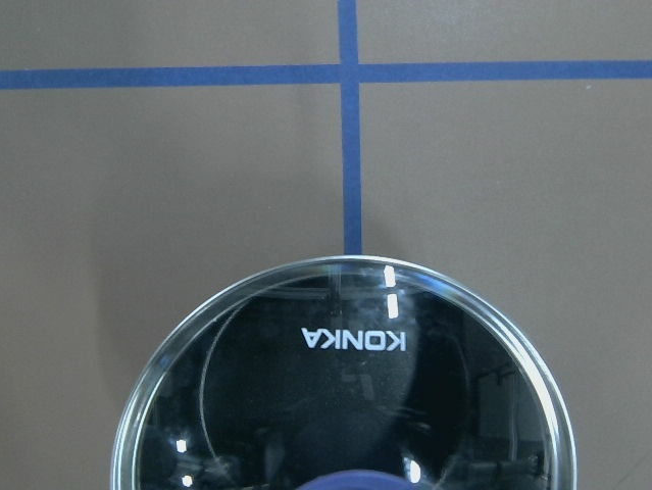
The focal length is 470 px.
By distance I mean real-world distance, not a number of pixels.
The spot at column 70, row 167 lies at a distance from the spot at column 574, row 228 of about 11 in.
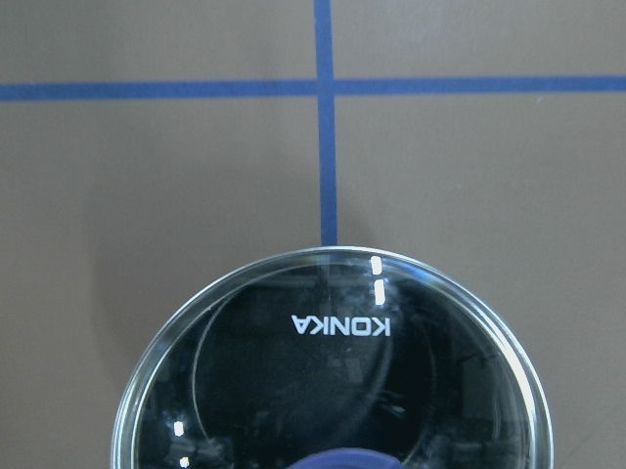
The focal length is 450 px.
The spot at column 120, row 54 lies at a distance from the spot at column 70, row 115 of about 2 in.
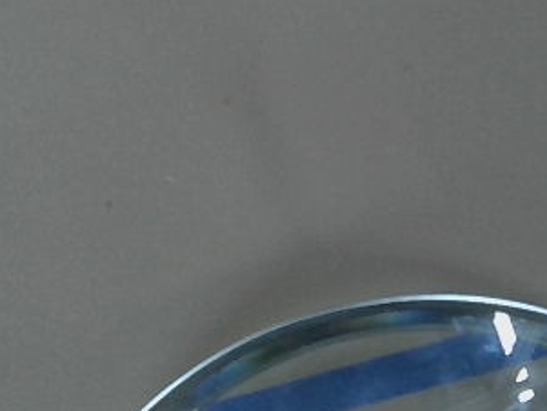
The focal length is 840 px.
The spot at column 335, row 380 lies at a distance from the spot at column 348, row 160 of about 2 in.
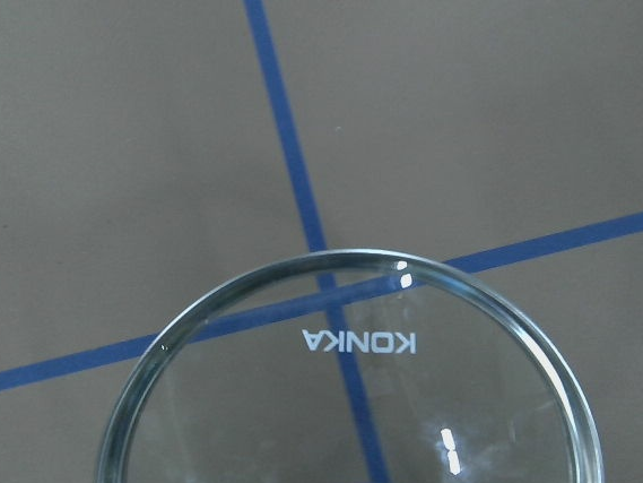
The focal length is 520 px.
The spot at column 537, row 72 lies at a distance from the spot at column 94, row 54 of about 10 in.
